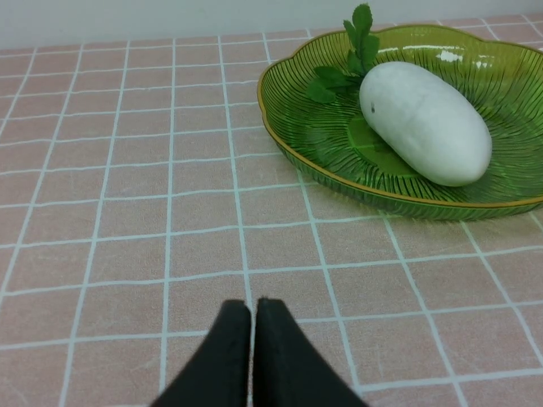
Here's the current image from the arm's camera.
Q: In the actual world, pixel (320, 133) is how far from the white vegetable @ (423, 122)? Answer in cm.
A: 8.9
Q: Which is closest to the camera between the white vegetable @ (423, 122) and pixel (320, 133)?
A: white vegetable @ (423, 122)
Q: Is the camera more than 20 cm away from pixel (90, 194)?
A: Yes.
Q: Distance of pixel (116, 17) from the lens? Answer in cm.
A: 53.9
